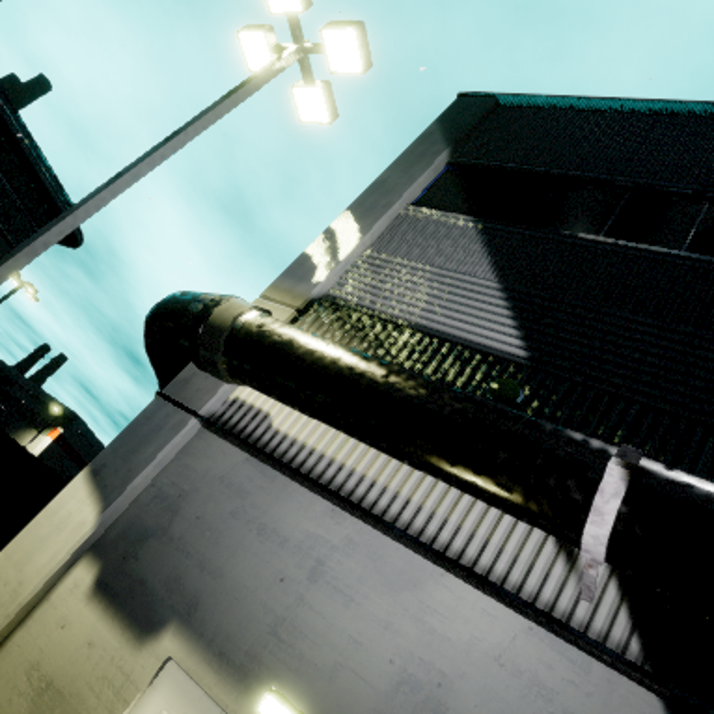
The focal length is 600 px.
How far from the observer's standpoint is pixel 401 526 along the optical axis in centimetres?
734

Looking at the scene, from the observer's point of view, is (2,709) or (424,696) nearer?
(424,696)

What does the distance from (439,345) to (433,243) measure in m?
2.51

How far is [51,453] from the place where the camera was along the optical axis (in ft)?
191

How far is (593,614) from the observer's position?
6.40m

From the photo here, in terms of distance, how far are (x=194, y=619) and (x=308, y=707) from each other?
1.65 metres

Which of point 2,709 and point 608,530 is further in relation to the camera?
point 2,709

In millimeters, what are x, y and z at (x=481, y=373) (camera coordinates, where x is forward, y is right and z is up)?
(8656, 1685, -207)

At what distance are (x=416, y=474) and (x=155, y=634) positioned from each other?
3.65m

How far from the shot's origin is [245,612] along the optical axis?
6.95 m

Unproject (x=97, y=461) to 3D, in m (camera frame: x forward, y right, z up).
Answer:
(8.58, -3.88, -1.55)

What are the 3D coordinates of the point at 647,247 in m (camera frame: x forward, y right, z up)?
(9.71, 4.37, 1.72)

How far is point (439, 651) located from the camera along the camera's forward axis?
251 inches

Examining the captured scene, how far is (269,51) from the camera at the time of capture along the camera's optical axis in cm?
927

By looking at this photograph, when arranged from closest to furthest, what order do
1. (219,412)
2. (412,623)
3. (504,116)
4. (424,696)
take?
(424,696) < (412,623) < (219,412) < (504,116)

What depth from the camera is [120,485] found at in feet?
26.9

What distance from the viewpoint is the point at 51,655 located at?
697cm

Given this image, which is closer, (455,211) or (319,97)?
(319,97)

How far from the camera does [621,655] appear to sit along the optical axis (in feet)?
19.4

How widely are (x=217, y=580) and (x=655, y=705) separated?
178 inches

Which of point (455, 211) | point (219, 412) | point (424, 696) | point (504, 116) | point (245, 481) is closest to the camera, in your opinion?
point (424, 696)

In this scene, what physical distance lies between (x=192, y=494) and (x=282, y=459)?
1.33 m

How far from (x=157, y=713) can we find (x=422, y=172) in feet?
33.0
